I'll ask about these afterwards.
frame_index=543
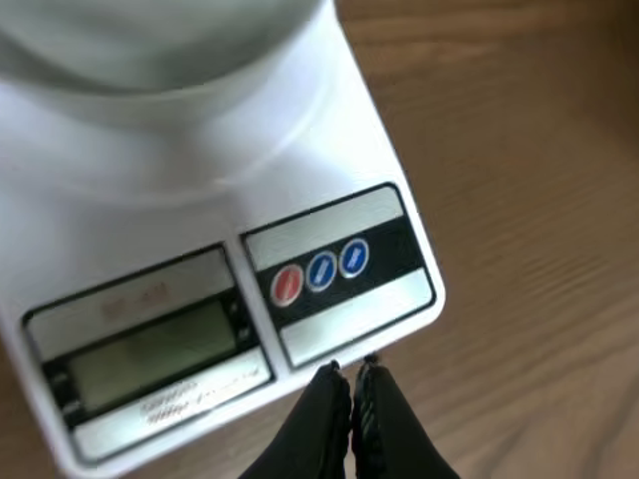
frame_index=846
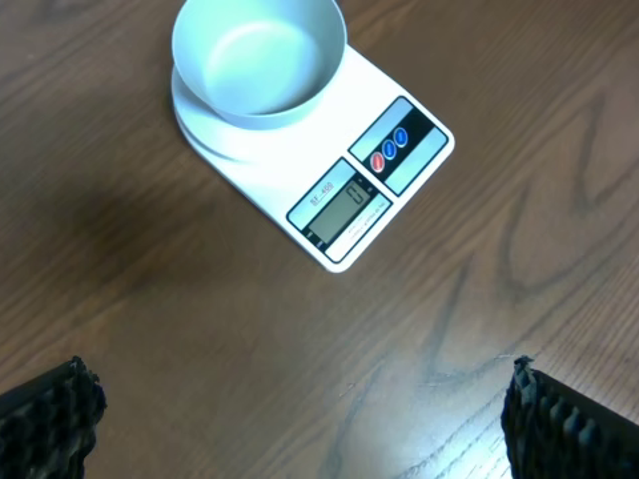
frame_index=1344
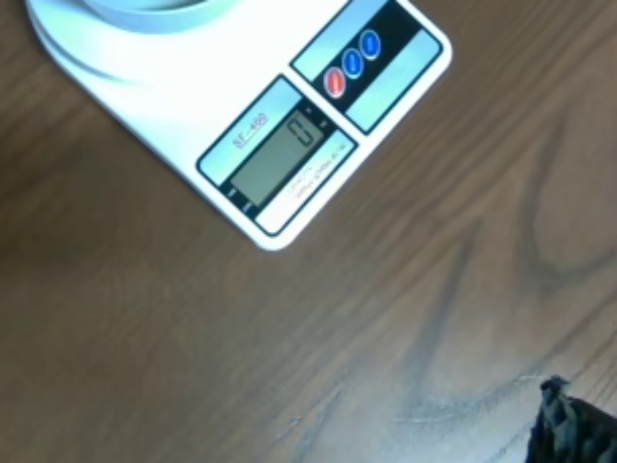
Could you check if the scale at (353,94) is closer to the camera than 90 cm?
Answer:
Yes.
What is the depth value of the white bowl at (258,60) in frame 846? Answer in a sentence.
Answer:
From the lens, the white bowl at (258,60) in frame 846 is about 34.0 cm away.
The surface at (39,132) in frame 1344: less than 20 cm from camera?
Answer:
No.
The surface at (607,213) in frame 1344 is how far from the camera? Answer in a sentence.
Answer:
The depth of the surface at (607,213) in frame 1344 is 37.2 cm.
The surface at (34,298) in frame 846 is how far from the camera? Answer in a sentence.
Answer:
Relative to the camera, the surface at (34,298) in frame 846 sits at a depth of 33.4 cm.
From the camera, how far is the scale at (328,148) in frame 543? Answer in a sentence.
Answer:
The camera sees the scale at (328,148) in frame 543 at a depth of 17.6 cm.
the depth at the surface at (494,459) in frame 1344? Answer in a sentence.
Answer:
The z-distance from the camera to the surface at (494,459) in frame 1344 is 34.2 cm.
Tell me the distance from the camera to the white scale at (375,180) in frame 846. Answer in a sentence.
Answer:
The white scale at (375,180) in frame 846 sits 34.6 cm from the camera.
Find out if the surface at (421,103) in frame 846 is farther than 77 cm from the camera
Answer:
No.
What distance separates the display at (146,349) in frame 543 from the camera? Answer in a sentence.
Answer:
From where the picture was taken, the display at (146,349) in frame 543 is about 15.5 cm away.
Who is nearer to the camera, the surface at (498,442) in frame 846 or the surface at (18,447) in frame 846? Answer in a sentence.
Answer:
Comparing the surface at (498,442) in frame 846 with the surface at (18,447) in frame 846, the nearer to the camera is the surface at (18,447) in frame 846.
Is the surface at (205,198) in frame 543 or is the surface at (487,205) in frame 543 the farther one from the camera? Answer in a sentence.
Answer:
In terms of distance to the camera, between the surface at (205,198) in frame 543 and the surface at (487,205) in frame 543 the larger belongs to the surface at (487,205) in frame 543.
